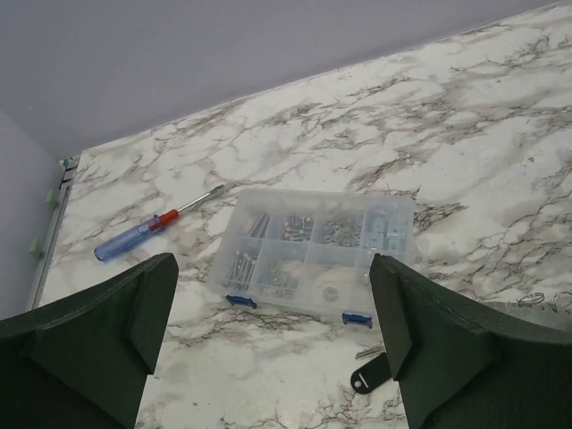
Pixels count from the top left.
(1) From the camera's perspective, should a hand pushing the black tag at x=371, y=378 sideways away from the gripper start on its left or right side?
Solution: Left.
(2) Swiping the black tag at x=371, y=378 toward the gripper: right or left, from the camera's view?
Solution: Left.
